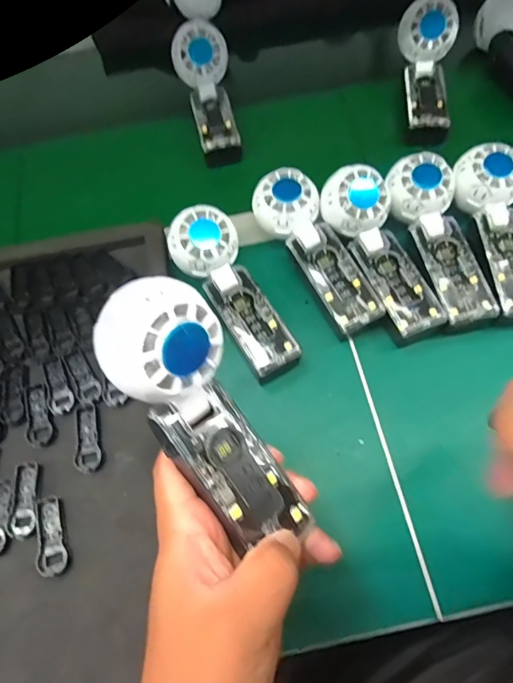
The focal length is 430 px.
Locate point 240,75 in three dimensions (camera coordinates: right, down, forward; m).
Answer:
(-0.025, -0.422, 0.677)

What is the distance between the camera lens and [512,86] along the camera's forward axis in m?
0.500

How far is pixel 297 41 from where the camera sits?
0.666 meters

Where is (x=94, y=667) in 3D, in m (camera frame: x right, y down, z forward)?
(-0.114, 0.229, 0.300)

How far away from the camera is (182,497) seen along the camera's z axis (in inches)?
9.17

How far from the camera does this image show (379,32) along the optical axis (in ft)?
2.187

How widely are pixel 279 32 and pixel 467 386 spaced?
604 millimetres

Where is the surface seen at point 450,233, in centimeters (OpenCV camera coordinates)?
(17.9, -10.0, 39.5)

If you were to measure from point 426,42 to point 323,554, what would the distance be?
21.39 inches

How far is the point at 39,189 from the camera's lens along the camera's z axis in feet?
1.914

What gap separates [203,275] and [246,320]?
62mm

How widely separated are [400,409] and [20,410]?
324 mm

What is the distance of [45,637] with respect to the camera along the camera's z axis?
30.3 centimetres

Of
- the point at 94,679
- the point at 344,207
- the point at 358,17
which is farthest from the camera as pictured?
the point at 358,17

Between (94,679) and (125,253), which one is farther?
(125,253)

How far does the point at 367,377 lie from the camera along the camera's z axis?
1.232 feet

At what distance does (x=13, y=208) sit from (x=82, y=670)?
528mm

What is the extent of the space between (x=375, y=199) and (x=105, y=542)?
36.3 cm

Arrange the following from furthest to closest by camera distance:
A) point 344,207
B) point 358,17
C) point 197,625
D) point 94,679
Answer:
point 358,17
point 344,207
point 94,679
point 197,625

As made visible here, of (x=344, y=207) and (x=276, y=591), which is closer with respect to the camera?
(x=276, y=591)

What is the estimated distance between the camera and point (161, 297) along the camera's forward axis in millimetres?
207

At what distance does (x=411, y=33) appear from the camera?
0.485 m

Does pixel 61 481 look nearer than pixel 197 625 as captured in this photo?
No
